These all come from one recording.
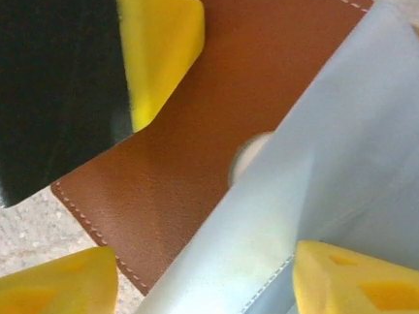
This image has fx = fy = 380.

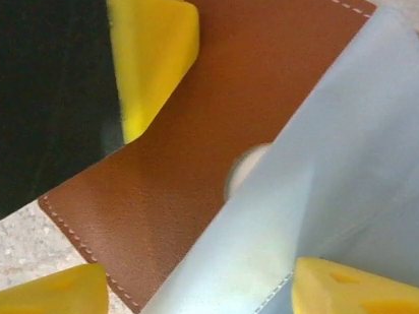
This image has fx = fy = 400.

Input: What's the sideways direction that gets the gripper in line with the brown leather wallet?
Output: right
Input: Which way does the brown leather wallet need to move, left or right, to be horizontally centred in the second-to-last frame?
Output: left
